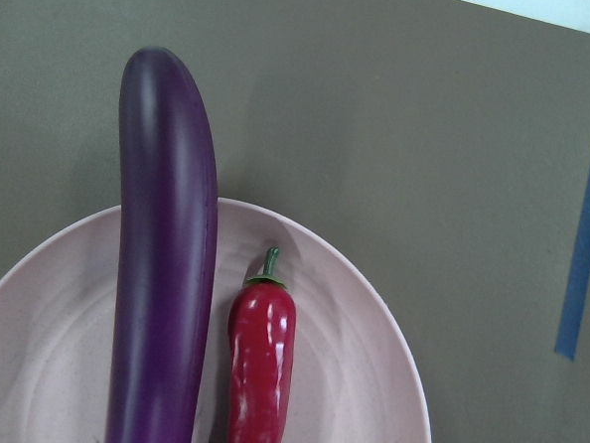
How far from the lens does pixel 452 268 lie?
0.247m

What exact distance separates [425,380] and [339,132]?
14.3 centimetres

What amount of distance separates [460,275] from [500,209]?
4.4cm

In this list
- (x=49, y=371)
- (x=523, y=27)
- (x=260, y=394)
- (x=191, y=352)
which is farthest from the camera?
(x=523, y=27)

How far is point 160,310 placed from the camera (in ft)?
0.606

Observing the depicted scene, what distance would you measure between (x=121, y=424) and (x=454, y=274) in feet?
0.572

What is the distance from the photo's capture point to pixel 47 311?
235 millimetres

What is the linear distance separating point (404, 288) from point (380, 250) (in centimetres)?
2.4

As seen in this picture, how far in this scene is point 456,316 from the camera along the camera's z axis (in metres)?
0.240

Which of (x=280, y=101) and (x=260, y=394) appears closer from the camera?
(x=260, y=394)

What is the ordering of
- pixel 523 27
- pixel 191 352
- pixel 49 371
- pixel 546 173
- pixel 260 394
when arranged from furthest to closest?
pixel 523 27
pixel 546 173
pixel 49 371
pixel 260 394
pixel 191 352

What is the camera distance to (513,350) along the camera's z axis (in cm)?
23.5

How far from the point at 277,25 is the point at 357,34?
0.050 m

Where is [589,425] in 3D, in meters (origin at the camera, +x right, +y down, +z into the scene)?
(0.144, 0.100, 0.224)

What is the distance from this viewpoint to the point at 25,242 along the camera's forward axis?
262 mm

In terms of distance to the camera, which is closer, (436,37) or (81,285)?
(81,285)

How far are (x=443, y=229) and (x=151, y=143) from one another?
0.517 ft

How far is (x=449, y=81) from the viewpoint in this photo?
0.903 feet

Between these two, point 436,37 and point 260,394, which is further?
point 436,37

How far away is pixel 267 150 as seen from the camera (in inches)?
10.61

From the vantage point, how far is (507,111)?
0.880ft

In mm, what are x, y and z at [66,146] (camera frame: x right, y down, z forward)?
(-137, -45, 277)

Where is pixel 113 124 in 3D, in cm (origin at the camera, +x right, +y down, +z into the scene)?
(-10.9, -5.8, 27.9)
